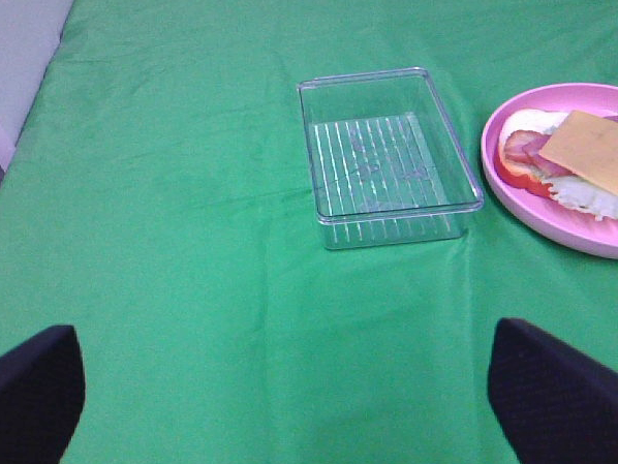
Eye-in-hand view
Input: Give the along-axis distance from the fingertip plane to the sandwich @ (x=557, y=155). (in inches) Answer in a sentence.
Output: The gripper's remaining advance to be level with the sandwich @ (x=557, y=155) is 12.9 in.
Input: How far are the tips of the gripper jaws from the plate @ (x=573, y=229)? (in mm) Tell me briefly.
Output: Straight-line range from the fingertips to the plate @ (x=573, y=229): 392 mm.
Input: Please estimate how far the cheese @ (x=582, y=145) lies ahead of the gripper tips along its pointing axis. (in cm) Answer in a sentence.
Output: In the pointing direction, the distance still to close between the jaws and the cheese @ (x=582, y=145) is 33.0 cm.
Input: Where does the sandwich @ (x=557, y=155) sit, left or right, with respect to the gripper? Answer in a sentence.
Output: The sandwich @ (x=557, y=155) lies to the gripper's right.
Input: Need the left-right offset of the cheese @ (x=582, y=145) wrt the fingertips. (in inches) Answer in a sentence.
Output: I need to move sideways to line up with the cheese @ (x=582, y=145), and the move is 10.2 in right.
